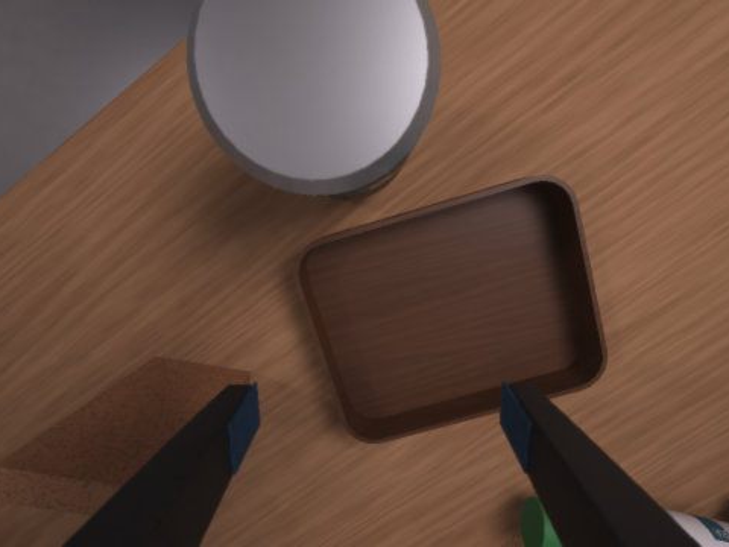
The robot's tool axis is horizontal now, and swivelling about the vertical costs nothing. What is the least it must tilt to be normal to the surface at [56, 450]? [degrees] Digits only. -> 0
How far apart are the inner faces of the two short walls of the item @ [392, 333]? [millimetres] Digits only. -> 147
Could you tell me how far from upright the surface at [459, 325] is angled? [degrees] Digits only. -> 90
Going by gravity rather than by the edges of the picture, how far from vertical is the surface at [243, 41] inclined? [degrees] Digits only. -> 90
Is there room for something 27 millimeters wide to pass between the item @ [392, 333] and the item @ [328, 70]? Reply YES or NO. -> NO.
